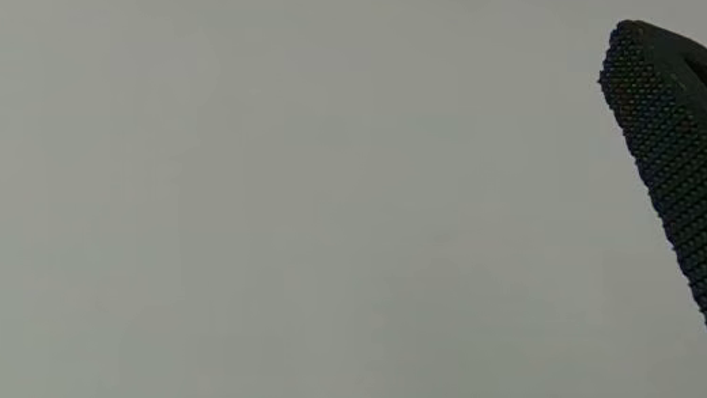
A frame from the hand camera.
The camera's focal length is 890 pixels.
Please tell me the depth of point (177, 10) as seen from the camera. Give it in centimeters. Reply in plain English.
Point (177, 10) has a depth from the camera of 37.4 cm.
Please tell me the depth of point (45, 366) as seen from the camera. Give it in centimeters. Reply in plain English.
The distance between the lens and point (45, 366) is 24.5 cm.
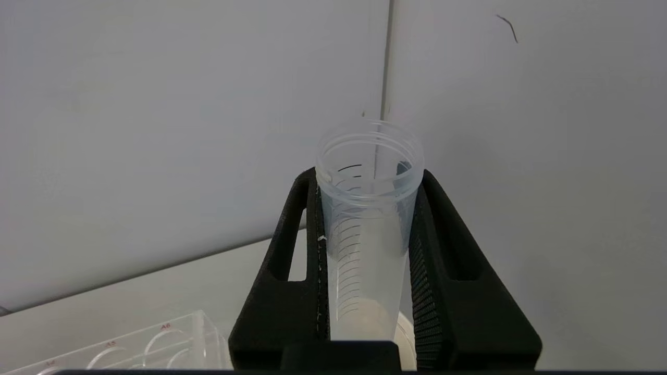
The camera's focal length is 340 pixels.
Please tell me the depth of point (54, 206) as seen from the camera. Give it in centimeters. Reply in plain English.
Point (54, 206) has a depth from the camera of 27.3 cm.
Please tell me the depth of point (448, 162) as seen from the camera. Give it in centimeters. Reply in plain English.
The distance between the lens and point (448, 162) is 24.2 cm.
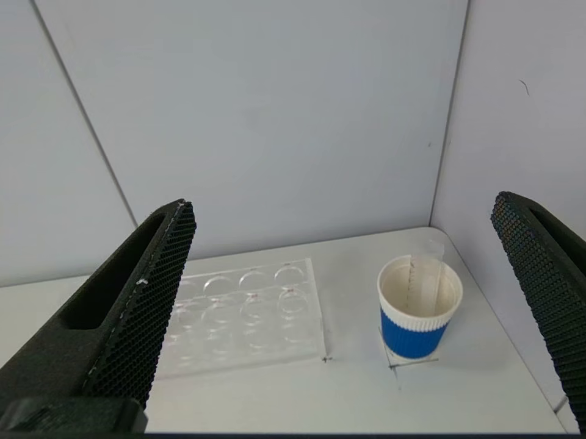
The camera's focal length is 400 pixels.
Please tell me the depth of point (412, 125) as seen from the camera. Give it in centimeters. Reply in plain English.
Point (412, 125) has a depth from the camera of 47.1 cm.
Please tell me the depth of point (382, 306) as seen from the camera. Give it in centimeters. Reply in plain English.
The distance between the lens and point (382, 306) is 36.7 cm.
